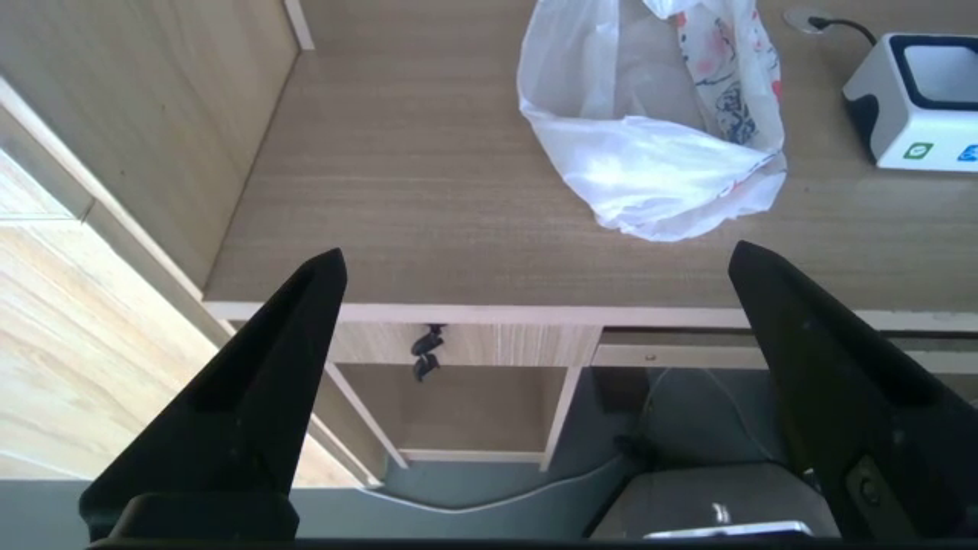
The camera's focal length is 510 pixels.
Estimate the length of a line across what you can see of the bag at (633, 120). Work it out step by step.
True span ≈ 20.3 cm
Edge pixels: (529, 120), (780, 120)
Apparent span = 780 - 529 = 251 px
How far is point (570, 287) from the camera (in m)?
0.399
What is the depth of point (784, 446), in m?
1.046
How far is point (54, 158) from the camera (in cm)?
27.9
